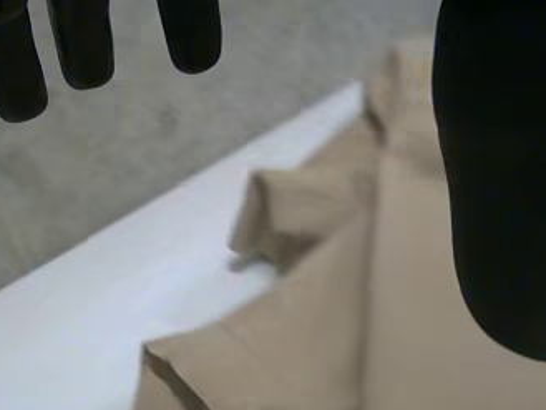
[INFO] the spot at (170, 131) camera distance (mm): 740
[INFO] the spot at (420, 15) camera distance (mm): 980
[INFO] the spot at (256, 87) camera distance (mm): 810
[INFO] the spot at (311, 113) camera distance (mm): 834
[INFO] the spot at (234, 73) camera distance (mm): 790
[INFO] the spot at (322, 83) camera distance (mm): 876
